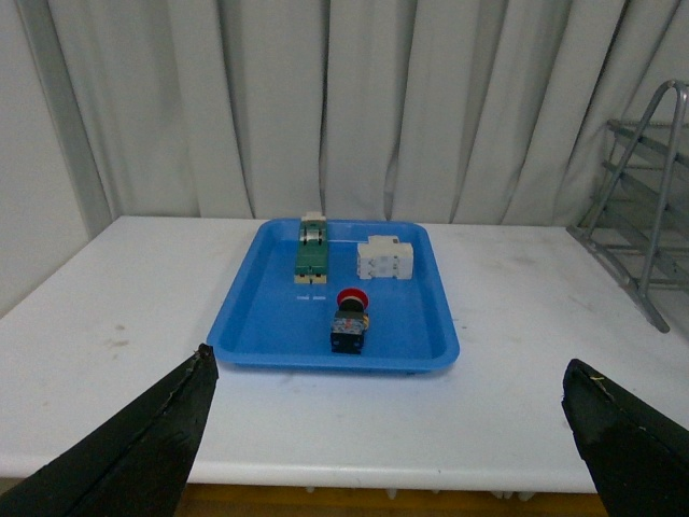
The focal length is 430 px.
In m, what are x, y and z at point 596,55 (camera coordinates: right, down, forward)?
(0.352, -0.292, 0.593)

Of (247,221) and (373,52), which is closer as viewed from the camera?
(373,52)

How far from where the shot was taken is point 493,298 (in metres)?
0.578

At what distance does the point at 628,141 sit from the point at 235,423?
66.1 cm

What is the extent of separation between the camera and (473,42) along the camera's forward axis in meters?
0.589

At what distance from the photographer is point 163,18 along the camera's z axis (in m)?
0.580

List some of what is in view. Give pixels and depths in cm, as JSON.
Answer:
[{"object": "button", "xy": [350, 319], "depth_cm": 48.1}]

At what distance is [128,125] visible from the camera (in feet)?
2.180

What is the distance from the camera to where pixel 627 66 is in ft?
1.972

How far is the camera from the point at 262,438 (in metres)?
0.388

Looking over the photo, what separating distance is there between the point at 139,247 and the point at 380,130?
42.0 cm

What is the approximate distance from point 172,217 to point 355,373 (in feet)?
1.586

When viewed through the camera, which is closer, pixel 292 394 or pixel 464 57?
pixel 292 394

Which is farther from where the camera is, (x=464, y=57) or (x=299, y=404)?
(x=464, y=57)

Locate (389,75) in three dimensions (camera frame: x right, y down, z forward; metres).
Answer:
(0.064, -0.268, 0.607)

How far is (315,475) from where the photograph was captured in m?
0.363

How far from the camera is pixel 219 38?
0.590m

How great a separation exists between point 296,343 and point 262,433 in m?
0.125
